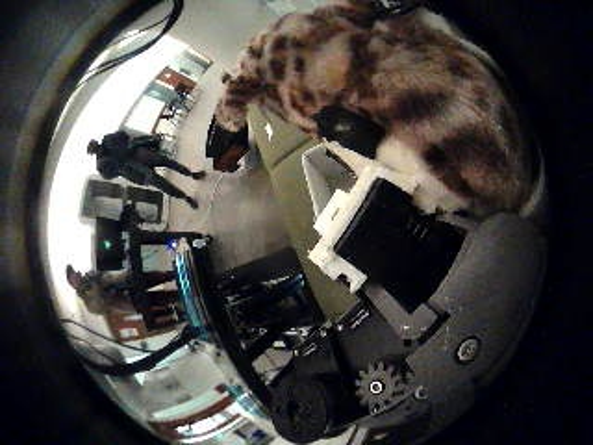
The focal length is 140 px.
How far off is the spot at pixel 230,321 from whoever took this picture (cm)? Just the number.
25.4
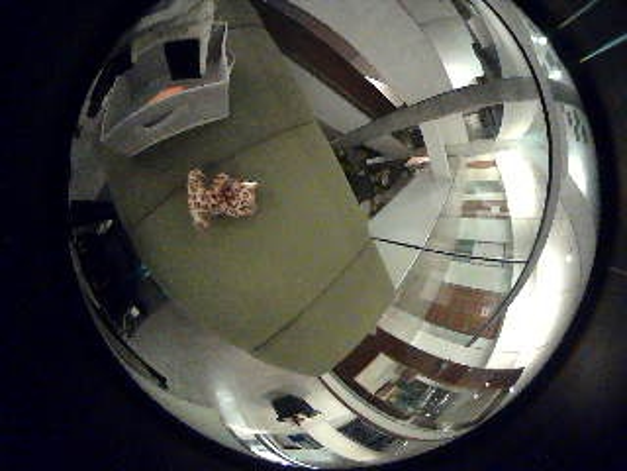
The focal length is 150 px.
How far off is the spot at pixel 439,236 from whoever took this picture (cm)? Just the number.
255.3
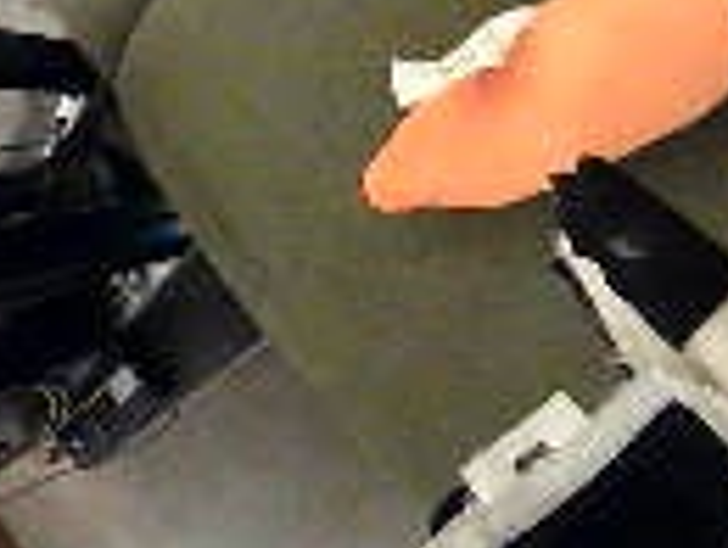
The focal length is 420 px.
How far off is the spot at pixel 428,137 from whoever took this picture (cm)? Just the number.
14.5
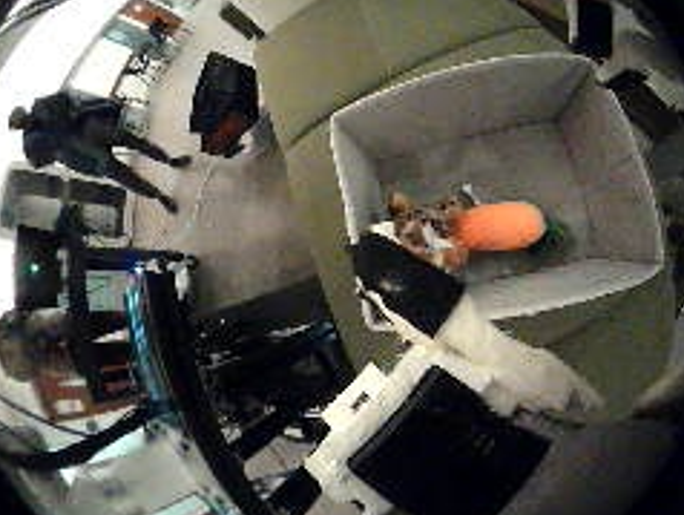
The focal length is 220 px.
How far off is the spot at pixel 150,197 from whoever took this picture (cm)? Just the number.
140.8
